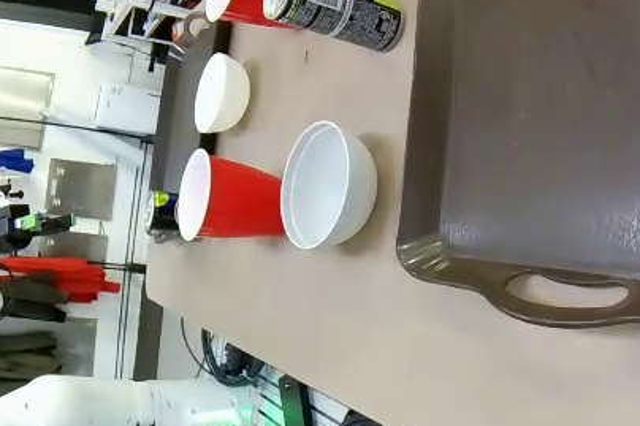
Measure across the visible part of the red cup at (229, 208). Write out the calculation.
Actual size ≈ 8.0 cm
Endpoints: (227, 159), (231, 236)
Apparent size = √((231 - 227)² + (236 - 159)²) = 77 px
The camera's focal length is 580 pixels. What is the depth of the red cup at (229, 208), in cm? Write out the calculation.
Distance from the camera = focal length × actual size / apparent size = 580 × 8.0 / 77 = 60.3 cm
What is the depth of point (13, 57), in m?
3.751
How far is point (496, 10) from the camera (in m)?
0.358
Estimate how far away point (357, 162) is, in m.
0.450
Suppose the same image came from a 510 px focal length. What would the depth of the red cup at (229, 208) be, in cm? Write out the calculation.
Distance from the camera = focal length × actual size / apparent size = 510 × 8.0 / 77 = 53.0 cm
